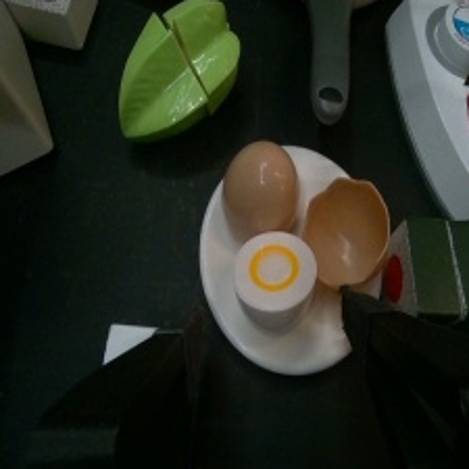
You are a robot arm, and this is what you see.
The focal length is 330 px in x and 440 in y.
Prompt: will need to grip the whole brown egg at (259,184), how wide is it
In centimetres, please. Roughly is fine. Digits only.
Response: 4

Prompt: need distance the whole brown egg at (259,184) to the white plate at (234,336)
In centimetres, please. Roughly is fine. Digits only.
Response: 6

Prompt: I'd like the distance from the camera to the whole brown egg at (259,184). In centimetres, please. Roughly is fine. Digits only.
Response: 16

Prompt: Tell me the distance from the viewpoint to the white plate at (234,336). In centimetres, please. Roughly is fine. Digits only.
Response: 16

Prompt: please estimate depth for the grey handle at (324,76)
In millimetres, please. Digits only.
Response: 175

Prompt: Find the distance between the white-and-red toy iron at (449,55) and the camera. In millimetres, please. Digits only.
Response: 204

